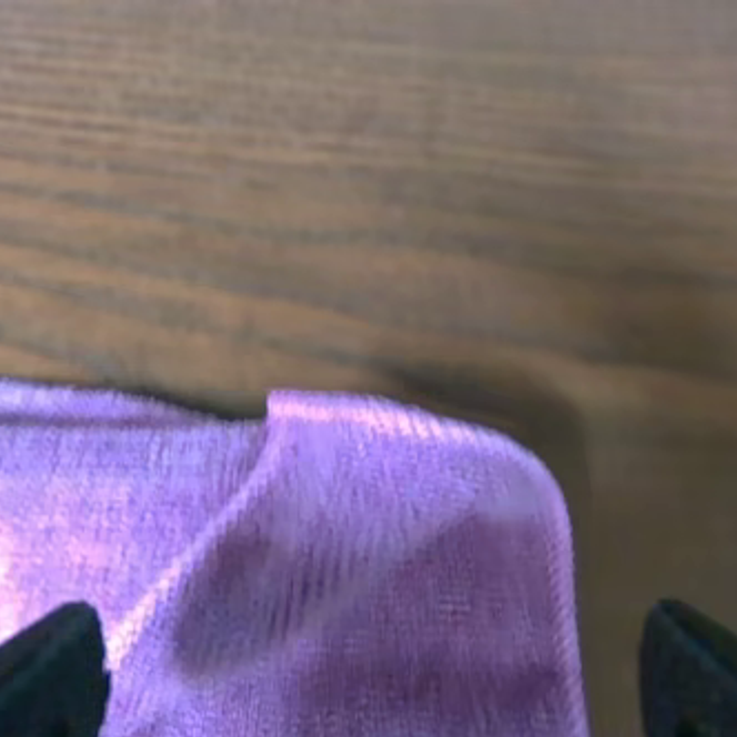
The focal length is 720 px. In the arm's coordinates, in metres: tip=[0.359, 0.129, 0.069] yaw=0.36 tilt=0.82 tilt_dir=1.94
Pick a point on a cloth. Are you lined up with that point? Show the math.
Cloth: at (311, 553)
Where the gripper would land if it went straight down: (364, 674)
Error right in the picture ≈ -0.012 m
Error up in the picture ≈ 0.025 m
Picture right, in the arm's axes = (cos(yaw), sin(yaw)) = (cos(0.36), sin(0.36)) = (0.936, 0.352)
Picture up, in the arm's axes = (-sin(yaw), cos(yaw)) = (-0.352, 0.936)
Move = error right · picture right + error up · picture up = -0.012 · (0.936, 0.352) + 0.025 · (-0.352, 0.936) = (-0.020, 0.019) m
Target = tip + move = (0.359, 0.129) + (-0.020, 0.019) = (0.339, 0.148) m
Distance to move = √((-0.020)² + 0.019²) = 0.028 m
Lined up (within 0.02 m)? 0.028 ≥ 0.02, so no
